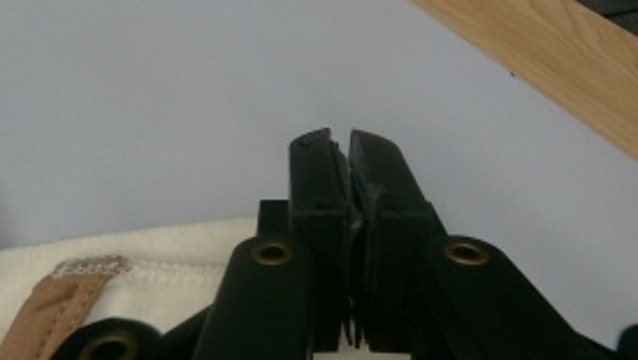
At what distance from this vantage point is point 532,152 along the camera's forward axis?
23.5 centimetres

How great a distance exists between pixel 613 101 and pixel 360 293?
0.252 metres

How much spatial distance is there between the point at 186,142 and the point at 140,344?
0.602ft

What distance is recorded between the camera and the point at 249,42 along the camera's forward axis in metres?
0.268

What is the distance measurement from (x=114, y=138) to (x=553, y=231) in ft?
0.653

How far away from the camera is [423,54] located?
265 millimetres

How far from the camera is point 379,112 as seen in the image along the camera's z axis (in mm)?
244

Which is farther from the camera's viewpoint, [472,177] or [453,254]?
[472,177]

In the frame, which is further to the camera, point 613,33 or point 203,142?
point 613,33

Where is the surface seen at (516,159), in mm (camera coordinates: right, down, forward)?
(88, -10, 232)

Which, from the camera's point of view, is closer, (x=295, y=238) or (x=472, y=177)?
(x=295, y=238)

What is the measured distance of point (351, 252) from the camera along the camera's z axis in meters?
0.087

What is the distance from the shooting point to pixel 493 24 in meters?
0.309

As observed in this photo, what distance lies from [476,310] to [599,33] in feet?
0.990

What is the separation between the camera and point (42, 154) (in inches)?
9.07

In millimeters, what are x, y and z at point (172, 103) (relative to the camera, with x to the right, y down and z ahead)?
(-73, -38, 247)

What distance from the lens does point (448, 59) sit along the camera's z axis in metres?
0.264

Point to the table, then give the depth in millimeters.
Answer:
(551, 45), 300 millimeters
